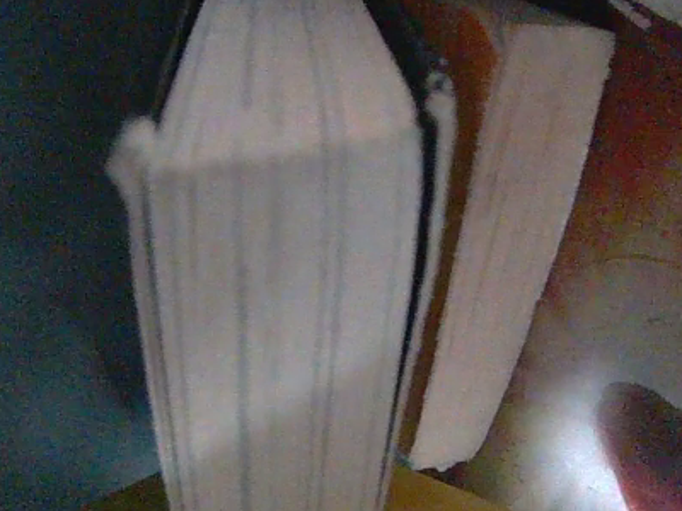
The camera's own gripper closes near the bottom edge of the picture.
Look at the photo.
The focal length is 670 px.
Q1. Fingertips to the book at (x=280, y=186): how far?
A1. about 64 mm

